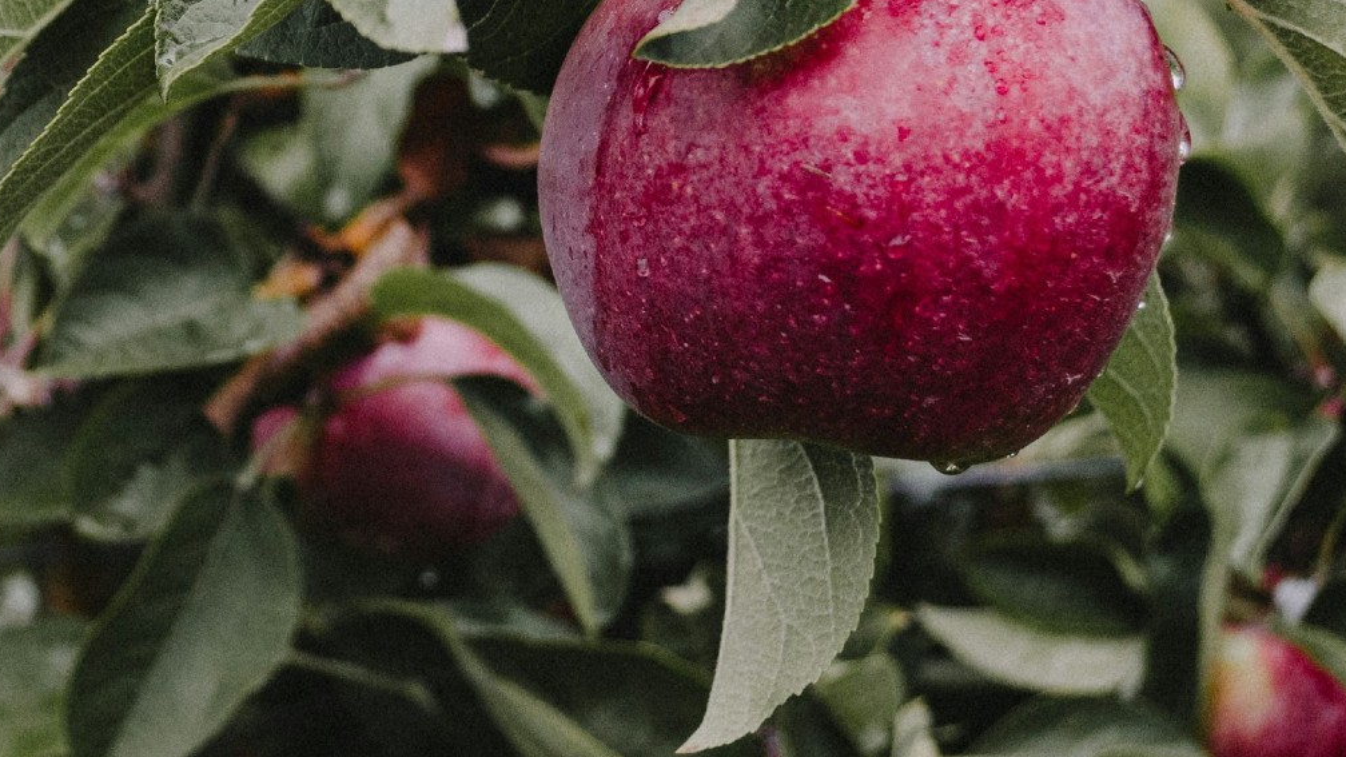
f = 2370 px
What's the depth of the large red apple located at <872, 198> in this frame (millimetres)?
283

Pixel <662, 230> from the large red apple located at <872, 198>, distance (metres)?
0.027

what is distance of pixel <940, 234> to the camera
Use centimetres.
28.4

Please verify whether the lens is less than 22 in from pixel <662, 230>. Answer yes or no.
yes

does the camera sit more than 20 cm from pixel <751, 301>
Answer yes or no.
yes

